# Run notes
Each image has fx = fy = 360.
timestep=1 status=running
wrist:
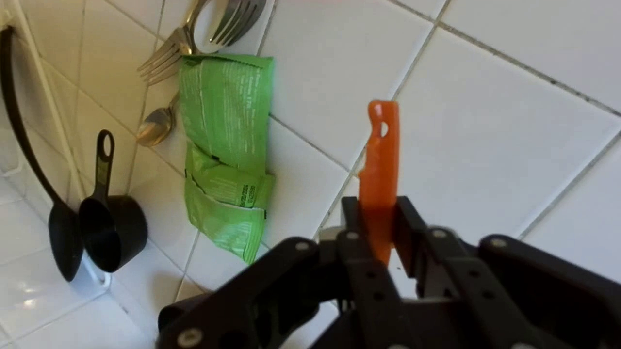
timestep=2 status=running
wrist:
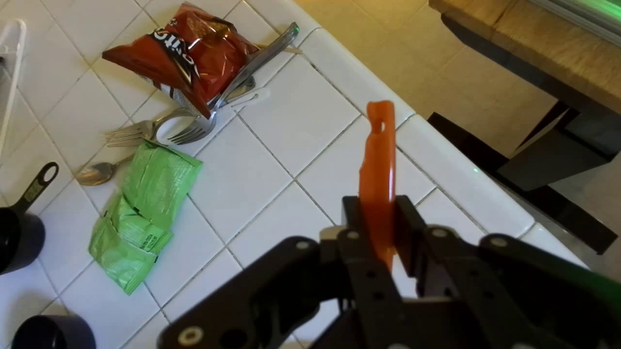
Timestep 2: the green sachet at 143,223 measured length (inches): 7
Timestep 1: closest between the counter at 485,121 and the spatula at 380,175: spatula
